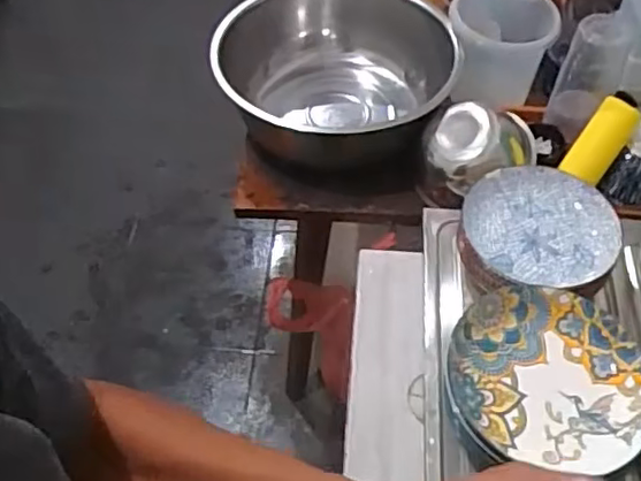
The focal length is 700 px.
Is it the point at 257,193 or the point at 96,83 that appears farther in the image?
the point at 96,83

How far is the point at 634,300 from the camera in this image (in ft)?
3.028

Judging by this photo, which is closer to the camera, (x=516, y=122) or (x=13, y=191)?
(x=516, y=122)

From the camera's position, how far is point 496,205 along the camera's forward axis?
3.046ft

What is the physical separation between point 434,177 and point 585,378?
0.381m

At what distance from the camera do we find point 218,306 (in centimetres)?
181.3

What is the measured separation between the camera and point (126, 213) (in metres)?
2.044

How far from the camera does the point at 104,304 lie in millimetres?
1867

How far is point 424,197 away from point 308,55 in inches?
14.59

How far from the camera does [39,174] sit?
210.7 cm

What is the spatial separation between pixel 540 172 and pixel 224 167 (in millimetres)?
1315

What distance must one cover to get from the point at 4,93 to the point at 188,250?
88.6cm

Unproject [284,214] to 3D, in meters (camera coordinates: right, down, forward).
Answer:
(-0.054, -0.039, 1.072)

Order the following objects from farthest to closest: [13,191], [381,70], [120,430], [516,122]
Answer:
[13,191] > [381,70] > [516,122] > [120,430]

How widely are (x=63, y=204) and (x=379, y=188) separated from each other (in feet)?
4.190

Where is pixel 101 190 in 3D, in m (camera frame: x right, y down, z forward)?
(-0.642, -0.147, 2.101)

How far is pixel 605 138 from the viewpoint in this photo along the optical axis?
3.283 ft

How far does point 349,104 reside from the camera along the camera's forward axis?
121.1cm

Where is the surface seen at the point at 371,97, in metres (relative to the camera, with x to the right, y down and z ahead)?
(0.089, -0.252, 1.237)

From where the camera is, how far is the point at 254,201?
3.549ft

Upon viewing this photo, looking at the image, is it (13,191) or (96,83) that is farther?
(96,83)

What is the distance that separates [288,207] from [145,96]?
1435mm

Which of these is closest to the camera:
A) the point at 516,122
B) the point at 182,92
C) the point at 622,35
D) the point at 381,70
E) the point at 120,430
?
the point at 120,430
